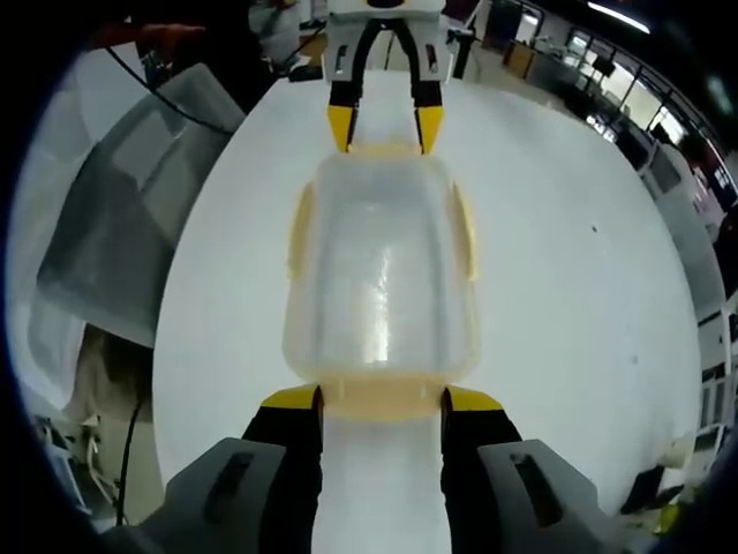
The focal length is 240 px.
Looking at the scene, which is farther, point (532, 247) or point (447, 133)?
point (447, 133)

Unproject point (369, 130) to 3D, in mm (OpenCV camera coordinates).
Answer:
(-14, -219, 309)

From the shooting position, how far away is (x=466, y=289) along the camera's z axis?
0.213 m

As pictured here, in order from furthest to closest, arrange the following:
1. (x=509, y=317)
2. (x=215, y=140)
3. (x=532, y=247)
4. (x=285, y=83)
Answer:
(x=285, y=83)
(x=215, y=140)
(x=532, y=247)
(x=509, y=317)

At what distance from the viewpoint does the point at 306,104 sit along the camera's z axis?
35.2 cm

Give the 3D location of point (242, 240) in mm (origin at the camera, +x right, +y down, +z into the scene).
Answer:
(-144, -43, 227)

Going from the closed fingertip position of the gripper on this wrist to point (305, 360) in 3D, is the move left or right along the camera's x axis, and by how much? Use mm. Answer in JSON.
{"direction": "left", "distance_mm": 70}

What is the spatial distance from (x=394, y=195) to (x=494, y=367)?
0.649ft

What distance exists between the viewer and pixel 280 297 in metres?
0.204

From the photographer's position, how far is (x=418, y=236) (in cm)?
23.0

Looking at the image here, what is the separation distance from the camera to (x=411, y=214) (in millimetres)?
243

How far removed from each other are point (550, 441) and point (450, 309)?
17.5 cm

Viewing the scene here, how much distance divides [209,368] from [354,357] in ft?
0.453

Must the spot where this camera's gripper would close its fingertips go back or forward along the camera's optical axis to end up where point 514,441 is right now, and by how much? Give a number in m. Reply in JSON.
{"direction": "back", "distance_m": 0.070}

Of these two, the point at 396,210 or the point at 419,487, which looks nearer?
the point at 419,487

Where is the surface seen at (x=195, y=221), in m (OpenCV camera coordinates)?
(-0.233, -0.076, 0.239)

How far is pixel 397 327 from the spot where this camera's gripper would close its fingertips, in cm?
6.5

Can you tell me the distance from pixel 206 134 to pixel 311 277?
0.367 meters

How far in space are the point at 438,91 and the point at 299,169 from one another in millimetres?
194

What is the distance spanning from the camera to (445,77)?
0.135 m

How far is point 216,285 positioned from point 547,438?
1.176ft

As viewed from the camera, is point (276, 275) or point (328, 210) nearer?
point (276, 275)

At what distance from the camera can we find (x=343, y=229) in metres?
0.233

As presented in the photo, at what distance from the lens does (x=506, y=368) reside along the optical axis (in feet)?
0.606

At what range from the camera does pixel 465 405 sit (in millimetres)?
86

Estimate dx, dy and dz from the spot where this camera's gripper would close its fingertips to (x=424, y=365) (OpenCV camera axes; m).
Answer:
(0.024, 0.010, 0.053)

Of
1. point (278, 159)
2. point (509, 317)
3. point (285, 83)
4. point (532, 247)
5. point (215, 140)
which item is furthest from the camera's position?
point (285, 83)
